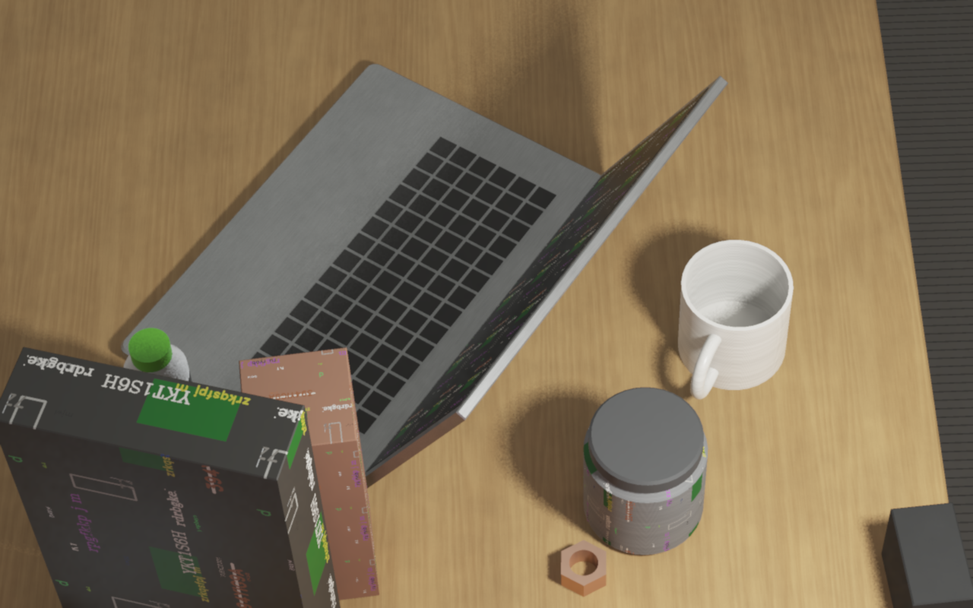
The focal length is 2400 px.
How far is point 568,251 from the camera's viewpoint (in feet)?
5.586

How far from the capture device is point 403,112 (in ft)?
6.412

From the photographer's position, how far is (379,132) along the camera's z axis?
1.943m

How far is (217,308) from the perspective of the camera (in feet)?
6.068

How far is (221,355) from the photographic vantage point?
5.986ft

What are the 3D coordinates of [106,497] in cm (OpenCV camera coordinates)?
(-23.9, 12.2, 151.2)

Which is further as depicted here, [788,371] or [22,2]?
[22,2]

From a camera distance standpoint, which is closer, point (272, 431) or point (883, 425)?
point (272, 431)

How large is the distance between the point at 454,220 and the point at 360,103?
145mm

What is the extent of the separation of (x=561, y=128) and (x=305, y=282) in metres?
0.255

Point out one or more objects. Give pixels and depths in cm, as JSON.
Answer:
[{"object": "jar", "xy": [644, 470], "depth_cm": 165.2}, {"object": "nut", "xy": [583, 555], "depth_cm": 171.9}]

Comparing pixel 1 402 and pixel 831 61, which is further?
pixel 831 61

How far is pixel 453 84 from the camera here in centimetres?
198.5

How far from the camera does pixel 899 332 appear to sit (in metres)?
1.831

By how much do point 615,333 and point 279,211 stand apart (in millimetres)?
286

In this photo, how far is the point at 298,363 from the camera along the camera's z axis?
1.577m

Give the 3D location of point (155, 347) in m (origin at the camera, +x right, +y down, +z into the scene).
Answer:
(-0.238, 0.031, 1.724)

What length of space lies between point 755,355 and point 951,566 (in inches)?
8.93
